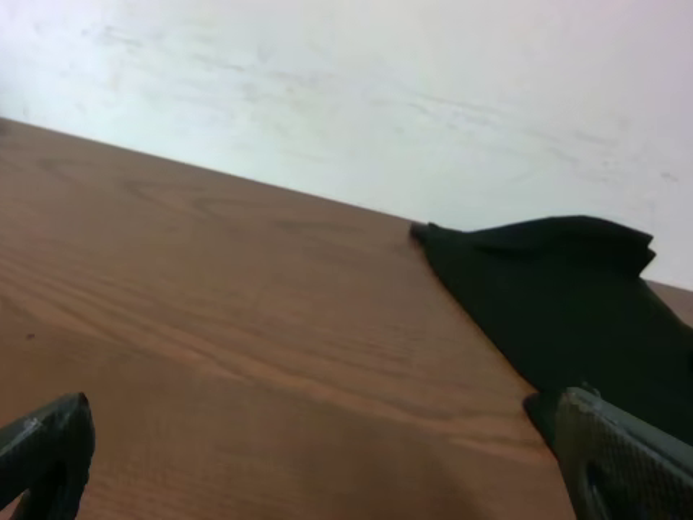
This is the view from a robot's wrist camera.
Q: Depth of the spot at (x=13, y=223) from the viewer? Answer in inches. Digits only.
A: 16.8
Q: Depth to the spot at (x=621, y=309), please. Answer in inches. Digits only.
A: 19.9
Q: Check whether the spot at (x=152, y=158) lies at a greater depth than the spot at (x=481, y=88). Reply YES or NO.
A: YES.
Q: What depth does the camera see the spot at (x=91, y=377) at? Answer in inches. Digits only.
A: 11.7
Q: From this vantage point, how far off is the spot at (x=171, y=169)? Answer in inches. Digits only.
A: 23.9
